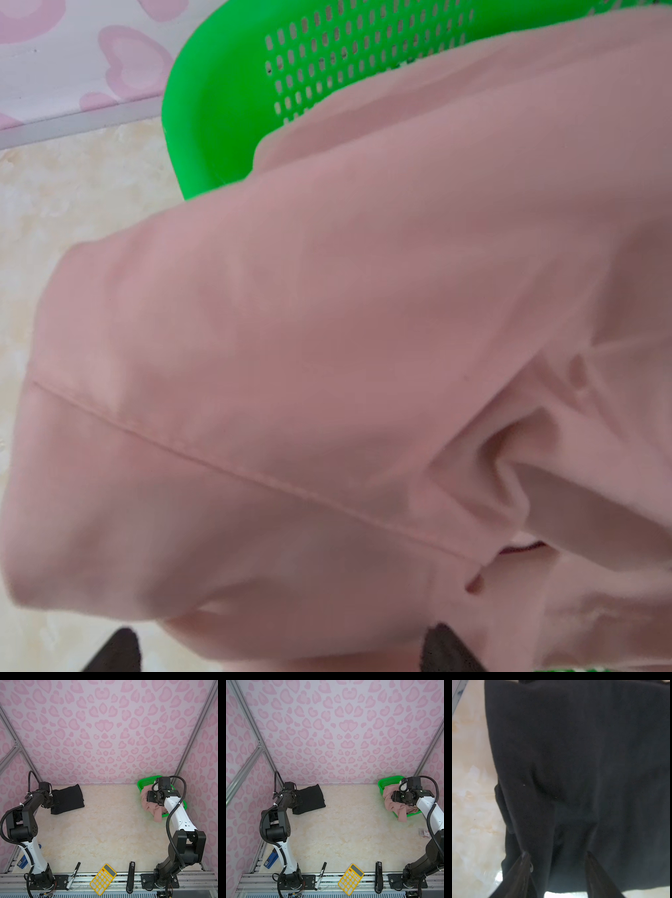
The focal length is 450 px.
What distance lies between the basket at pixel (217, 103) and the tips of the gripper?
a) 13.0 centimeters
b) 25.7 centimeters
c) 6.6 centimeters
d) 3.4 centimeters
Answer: b
